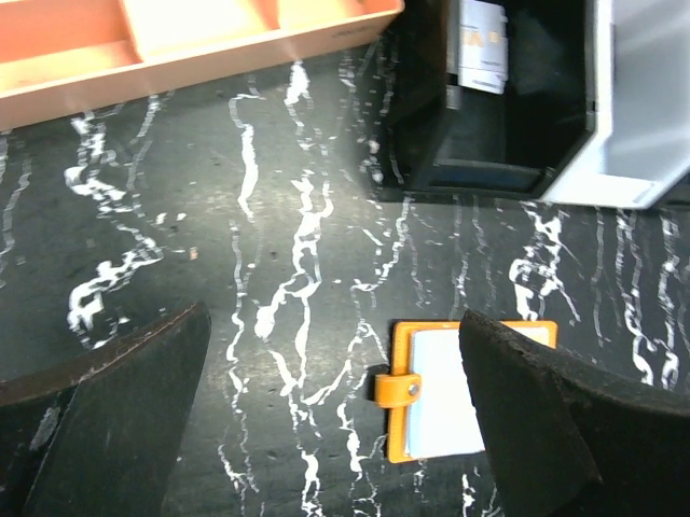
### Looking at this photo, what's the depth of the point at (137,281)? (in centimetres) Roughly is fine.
25

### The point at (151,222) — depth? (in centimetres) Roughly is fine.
26

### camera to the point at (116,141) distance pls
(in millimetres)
248

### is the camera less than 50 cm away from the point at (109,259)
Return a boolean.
true

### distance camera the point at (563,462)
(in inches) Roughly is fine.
3

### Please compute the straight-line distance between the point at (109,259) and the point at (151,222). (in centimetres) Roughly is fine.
3

